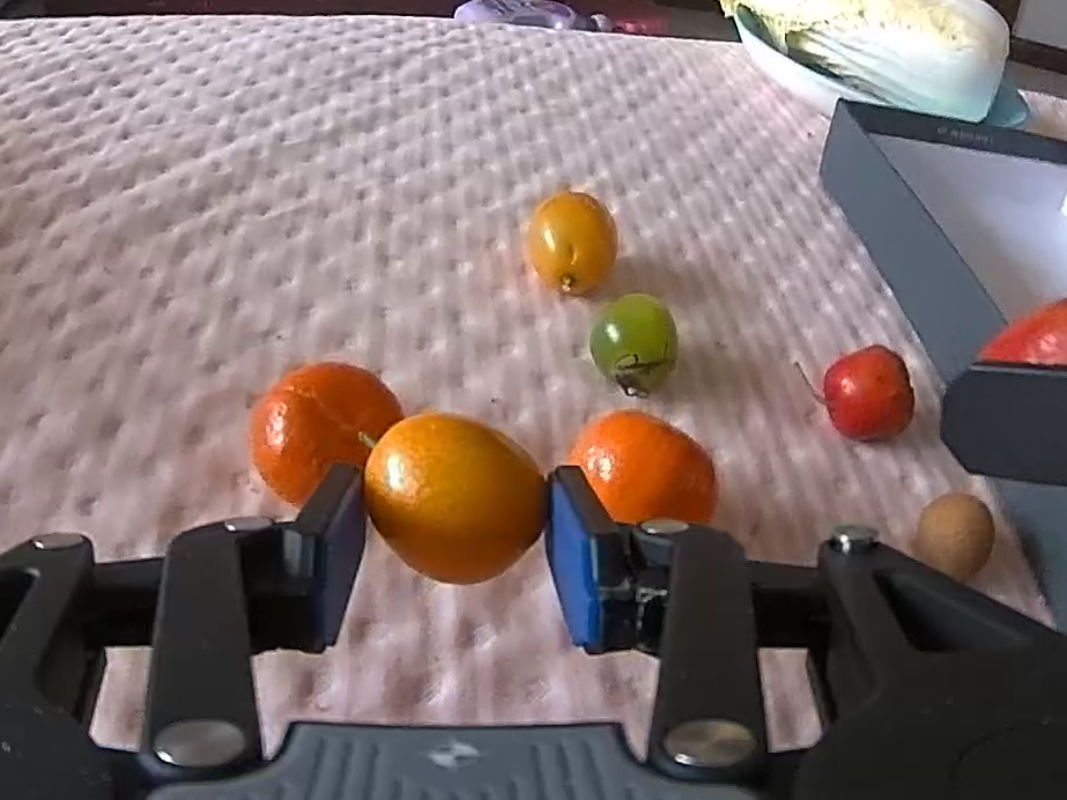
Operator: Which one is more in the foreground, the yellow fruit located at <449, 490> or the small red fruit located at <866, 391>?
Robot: Looks like the yellow fruit.
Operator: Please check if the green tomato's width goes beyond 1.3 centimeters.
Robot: Yes
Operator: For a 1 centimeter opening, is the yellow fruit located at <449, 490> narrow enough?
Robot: No
